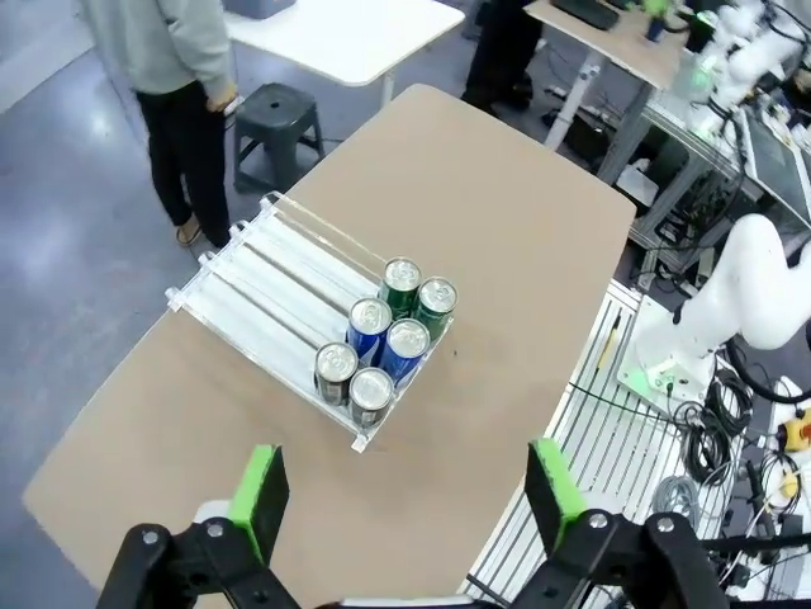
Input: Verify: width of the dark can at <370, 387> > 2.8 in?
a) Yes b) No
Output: b) No
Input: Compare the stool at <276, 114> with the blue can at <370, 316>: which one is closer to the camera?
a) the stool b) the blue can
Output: b) the blue can
